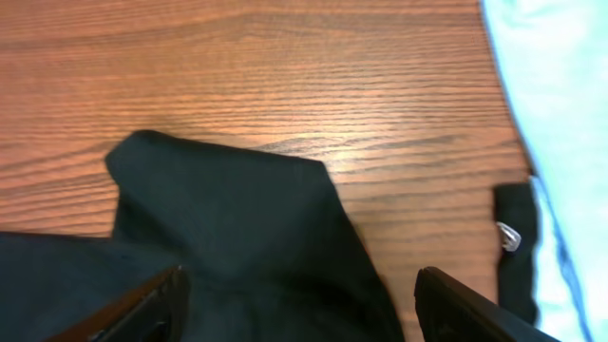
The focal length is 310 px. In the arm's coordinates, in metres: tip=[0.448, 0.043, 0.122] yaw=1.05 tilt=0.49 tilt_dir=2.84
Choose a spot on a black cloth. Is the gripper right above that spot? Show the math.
Black cloth: at (231, 212)
Going straight down, the gripper lands at: (322, 227)
Gap right in the image ~ -0.069 m
Gap up in the image ~ 0.010 m
Image right, in the arm's axes = (cos(yaw), sin(yaw)) = (cos(1.05), sin(1.05)) = (0.498, 0.867)
Image up, in the arm's axes = (-sin(yaw), cos(yaw)) = (-0.867, 0.498)
Move = gap right * image right + gap up * image up = -0.069 * (0.498, 0.867) + 0.010 * (-0.867, 0.498) = (-0.043, -0.055) m
New position = tip + move = (0.448, 0.043) + (-0.043, -0.055) = (0.405, -0.012) m
Length of the move = sqrt((-0.043)**2 + (-0.055)**2) = 0.070 m
Lined up (within 0.02 m)? 0.070 >= 0.02, so no
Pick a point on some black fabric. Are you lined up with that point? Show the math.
Black fabric: at (514, 199)
Going straight down, the gripper lands at: (322, 227)
Gap right in the image ~ 0.125 m
Gap up in the image ~ 0.022 m
Image right, in the arm's axes = (cos(yaw), sin(yaw)) = (cos(1.05), sin(1.05)) = (0.498, 0.867)
Image up, in the arm's axes = (-sin(yaw), cos(yaw)) = (-0.867, 0.498)
Move = gap right * image right + gap up * image up = 0.125 * (0.498, 0.867) + 0.022 * (-0.867, 0.498) = (0.043, 0.119) m
New position = tip + move = (0.448, 0.043) + (0.043, 0.119) = (0.491, 0.162) m
Length of the move = sqrt(0.043**2 + 0.119**2) = 0.127 m
Lined up (within 0.02 m)? 0.127 >= 0.02, so no
